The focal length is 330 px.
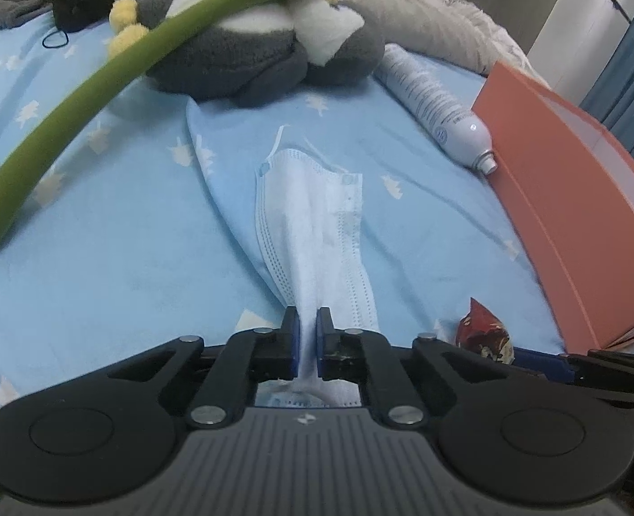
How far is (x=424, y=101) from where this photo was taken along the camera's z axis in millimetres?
355

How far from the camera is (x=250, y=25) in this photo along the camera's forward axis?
9.90 inches

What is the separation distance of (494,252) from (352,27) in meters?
0.28

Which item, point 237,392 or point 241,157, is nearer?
point 237,392

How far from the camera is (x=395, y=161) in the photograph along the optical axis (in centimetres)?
31.7

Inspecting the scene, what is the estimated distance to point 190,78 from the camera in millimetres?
242

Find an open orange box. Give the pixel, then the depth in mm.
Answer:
[578, 207], 231 mm

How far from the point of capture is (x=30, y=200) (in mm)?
173

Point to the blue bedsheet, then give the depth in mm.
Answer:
(108, 270), 172 mm

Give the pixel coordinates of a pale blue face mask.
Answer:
(309, 225)

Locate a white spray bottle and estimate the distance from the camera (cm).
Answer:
[434,99], 34.5 cm

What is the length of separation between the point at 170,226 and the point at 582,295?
1.085ft

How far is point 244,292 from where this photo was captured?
192mm

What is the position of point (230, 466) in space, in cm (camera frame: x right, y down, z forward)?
(-1.4, 3.5, 4.7)

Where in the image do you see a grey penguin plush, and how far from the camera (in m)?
[255,54], 0.261 m

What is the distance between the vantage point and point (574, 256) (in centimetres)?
23.5

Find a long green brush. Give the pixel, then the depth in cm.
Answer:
(63, 135), 16.4 cm

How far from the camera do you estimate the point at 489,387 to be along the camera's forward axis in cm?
6.6

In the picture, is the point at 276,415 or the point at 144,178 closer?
the point at 276,415

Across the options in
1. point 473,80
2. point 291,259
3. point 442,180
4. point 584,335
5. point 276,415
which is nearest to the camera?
point 276,415

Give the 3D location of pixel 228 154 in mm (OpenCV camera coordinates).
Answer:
(-69, -80, 248)

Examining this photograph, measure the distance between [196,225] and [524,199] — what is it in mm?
310

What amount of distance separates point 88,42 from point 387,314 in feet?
1.63
